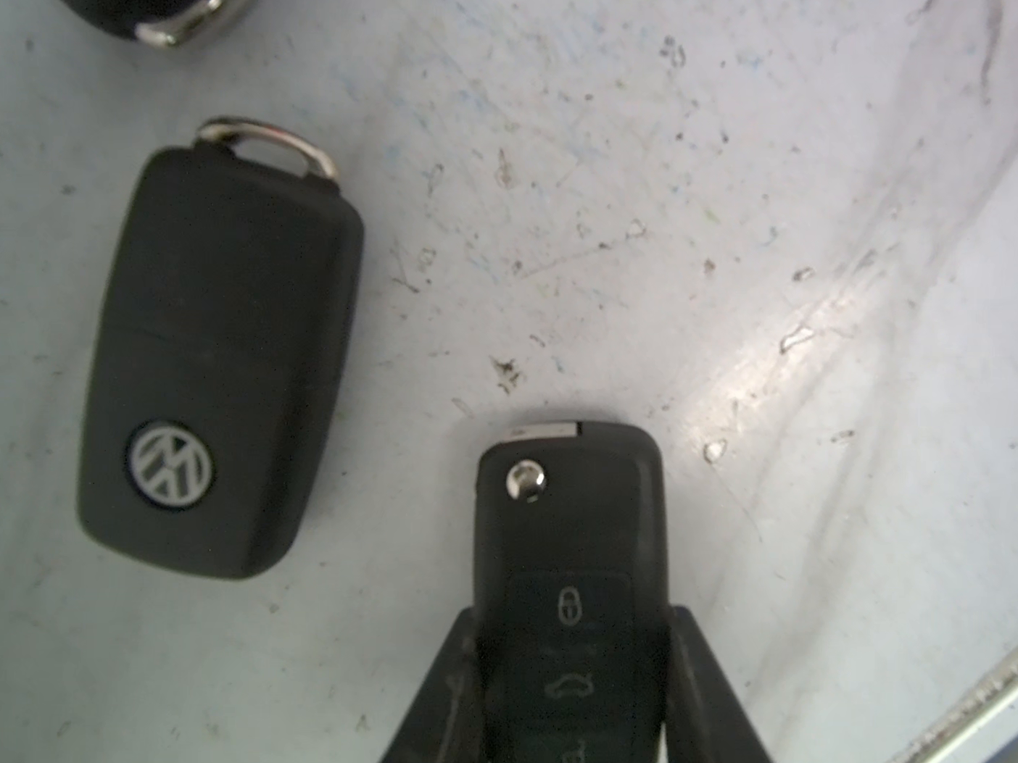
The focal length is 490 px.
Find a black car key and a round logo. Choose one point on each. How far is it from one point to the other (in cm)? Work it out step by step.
Black car key: pixel (569, 518), depth ≈ 7.8 cm
Round logo: pixel (170, 464), depth ≈ 7.3 cm
Offset in the image plane ≈ 6.1 cm
Depth offset = 7.8 - 7.3 = 0.5 cm
Total distance = √(offset in the image plane² + depth offset²) = √(6.1² + 0.5²) = 6.1 cm
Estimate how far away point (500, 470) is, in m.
0.078
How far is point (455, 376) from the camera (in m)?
0.088
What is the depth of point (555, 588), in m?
0.078
